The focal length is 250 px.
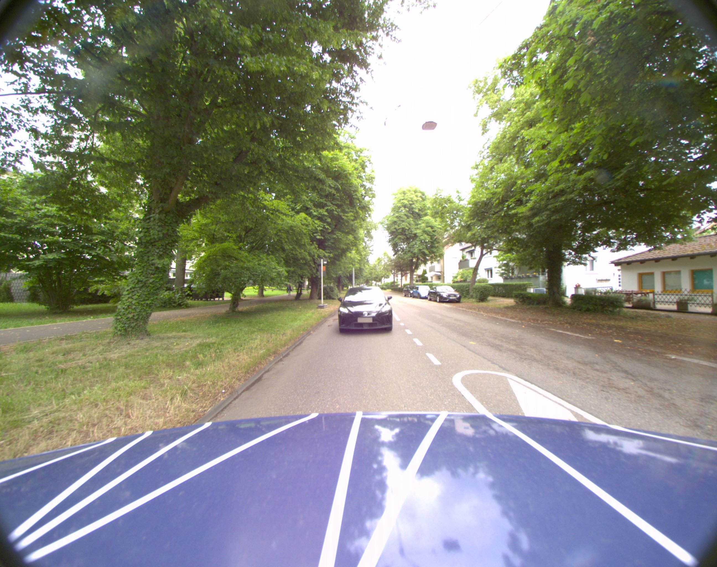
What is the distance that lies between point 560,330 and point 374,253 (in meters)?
57.7

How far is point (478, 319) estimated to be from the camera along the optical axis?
11.3 meters

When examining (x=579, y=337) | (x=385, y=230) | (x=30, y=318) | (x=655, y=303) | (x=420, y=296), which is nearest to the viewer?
(x=579, y=337)

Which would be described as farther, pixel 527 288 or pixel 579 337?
pixel 527 288

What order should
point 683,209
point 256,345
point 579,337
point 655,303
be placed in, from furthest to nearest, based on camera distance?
point 655,303, point 683,209, point 579,337, point 256,345

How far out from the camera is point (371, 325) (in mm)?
7801

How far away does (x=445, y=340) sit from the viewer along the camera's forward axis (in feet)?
23.7

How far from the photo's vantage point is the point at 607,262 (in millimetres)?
20192

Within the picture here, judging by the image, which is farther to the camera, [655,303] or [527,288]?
[527,288]

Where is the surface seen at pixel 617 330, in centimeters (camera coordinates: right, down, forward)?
(875, 150, 855)

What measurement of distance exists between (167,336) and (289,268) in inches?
256

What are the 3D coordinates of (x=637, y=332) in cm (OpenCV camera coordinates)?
(902, 149, 817)

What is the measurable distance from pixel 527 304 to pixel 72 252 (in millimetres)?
21659

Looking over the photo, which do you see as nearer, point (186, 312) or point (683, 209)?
point (683, 209)

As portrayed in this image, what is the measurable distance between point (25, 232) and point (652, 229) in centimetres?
2484

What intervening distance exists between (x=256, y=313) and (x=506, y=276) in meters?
24.2

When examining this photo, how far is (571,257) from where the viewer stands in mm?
11935

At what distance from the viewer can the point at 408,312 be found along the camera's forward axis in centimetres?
1435

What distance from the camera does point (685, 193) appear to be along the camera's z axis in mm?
8729

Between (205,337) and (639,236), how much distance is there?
16.8m

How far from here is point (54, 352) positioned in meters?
5.63

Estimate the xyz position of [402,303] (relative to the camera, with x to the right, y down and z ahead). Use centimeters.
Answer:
(359, 146, 2148)

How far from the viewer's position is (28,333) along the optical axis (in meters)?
7.45
